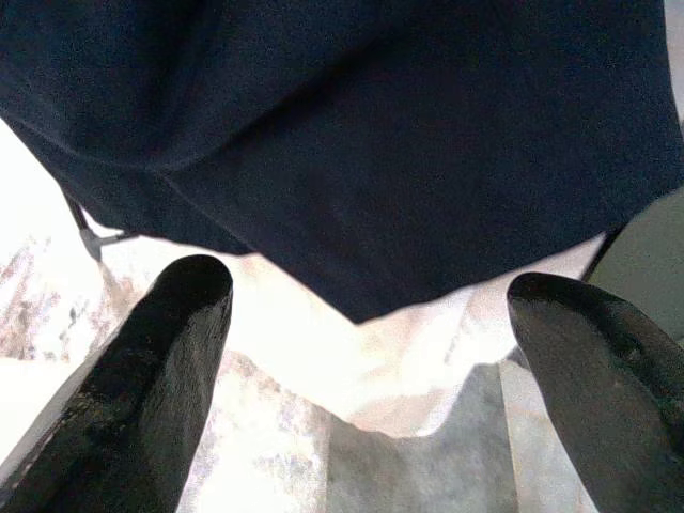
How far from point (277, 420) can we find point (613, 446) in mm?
691

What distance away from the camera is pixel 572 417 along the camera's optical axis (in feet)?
0.27

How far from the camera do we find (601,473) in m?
0.07

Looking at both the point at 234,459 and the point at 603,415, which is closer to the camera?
the point at 603,415

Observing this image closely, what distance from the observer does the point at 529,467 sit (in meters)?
0.72

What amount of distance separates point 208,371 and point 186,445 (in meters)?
0.02

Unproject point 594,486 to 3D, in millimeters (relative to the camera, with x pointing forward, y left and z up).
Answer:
(75, -43, -40)

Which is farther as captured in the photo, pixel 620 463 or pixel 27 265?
pixel 27 265

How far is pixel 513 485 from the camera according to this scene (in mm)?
699

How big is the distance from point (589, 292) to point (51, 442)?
0.09m

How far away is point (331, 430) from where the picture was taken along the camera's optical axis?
705 mm

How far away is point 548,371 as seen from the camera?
0.09 metres

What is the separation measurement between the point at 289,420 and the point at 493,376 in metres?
0.38

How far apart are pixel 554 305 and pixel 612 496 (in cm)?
3.3

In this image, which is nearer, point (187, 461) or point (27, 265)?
point (187, 461)

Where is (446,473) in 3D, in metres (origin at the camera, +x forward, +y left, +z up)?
(0.694, -0.159, -0.346)

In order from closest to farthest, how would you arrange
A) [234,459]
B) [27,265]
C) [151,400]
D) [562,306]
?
1. [151,400]
2. [562,306]
3. [234,459]
4. [27,265]

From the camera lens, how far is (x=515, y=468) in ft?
2.34

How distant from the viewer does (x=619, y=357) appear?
0.07m

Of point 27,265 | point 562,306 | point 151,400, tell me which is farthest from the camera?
point 27,265

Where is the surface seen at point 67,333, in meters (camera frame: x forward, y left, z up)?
(0.739, 0.478, -0.130)

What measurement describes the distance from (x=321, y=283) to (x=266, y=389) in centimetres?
54.9

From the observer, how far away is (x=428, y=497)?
672mm
